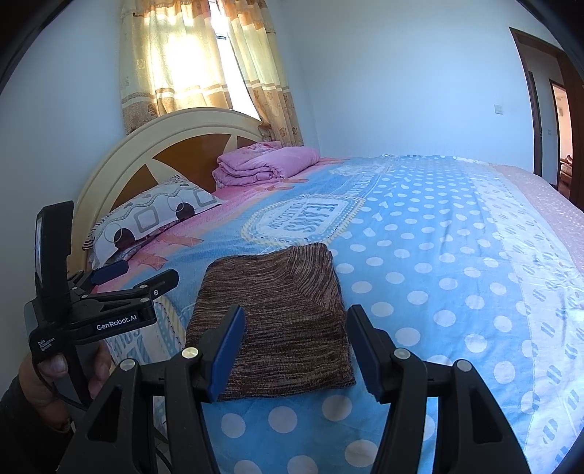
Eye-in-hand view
I need to know which is nearer the camera, point (275, 395) or point (347, 150).
point (275, 395)
Give the depth of point (124, 255) relative to the camera. Give it in cm.
58.5
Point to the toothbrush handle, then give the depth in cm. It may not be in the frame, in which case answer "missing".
missing
Can you see the blue dotted bedspread?
yes
